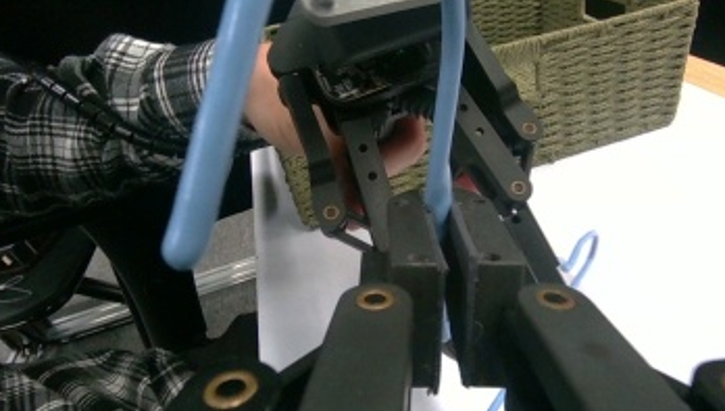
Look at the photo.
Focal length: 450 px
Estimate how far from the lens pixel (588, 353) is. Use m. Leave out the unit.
0.058

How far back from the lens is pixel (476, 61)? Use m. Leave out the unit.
0.159

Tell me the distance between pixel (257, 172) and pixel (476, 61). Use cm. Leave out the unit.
38.9

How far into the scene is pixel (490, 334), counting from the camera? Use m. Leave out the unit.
0.080

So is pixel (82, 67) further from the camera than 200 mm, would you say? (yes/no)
Yes

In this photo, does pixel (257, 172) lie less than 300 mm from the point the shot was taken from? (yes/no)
No

